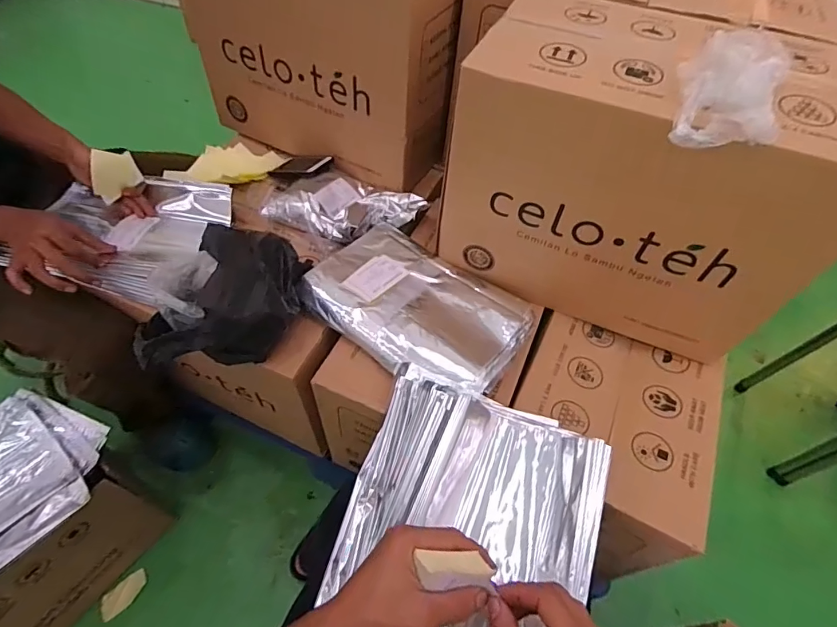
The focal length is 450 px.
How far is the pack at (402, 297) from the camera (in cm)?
68.1
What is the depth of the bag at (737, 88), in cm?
42.7
